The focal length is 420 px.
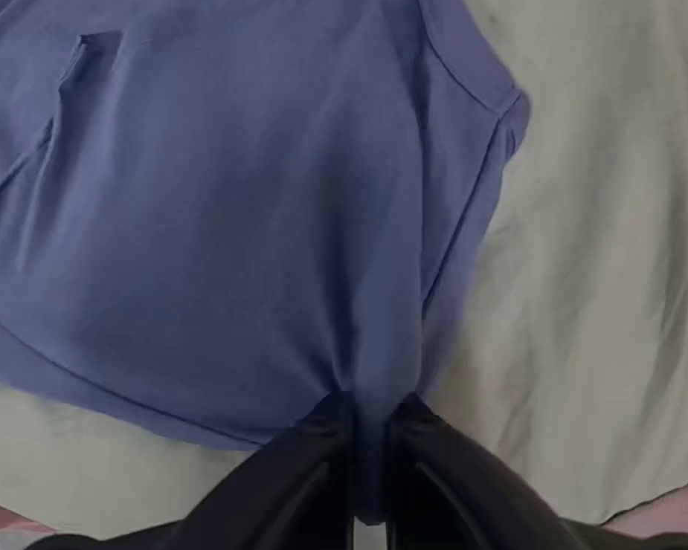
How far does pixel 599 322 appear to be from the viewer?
0.345 feet

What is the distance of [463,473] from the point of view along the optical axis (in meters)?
0.072

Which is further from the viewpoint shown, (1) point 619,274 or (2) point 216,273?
(2) point 216,273

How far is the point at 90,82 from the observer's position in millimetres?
175

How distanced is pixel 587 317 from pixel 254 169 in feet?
0.385

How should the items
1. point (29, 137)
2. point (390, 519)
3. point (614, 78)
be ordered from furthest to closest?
point (29, 137), point (614, 78), point (390, 519)

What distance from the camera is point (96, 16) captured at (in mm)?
192

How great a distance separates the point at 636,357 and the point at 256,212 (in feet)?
0.415

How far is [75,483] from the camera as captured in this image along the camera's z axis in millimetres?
135

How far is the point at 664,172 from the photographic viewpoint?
10.9cm

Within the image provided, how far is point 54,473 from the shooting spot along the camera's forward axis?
0.138m

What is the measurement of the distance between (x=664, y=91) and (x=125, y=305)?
21.0 centimetres

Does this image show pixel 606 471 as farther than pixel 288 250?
No

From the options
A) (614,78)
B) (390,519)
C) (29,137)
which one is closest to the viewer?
(390,519)

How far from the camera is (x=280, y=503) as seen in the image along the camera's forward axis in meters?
0.067

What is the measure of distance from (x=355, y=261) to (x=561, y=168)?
7.2cm

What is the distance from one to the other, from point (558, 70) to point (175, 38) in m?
0.166

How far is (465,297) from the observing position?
116 millimetres

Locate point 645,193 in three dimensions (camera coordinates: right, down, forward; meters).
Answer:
(0.095, -0.023, 0.109)

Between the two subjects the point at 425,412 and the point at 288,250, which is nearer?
the point at 425,412

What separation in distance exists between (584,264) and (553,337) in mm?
24

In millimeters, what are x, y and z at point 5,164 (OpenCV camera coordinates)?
(-186, -53, 178)

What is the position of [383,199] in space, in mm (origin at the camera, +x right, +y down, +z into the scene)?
(12, -23, 129)
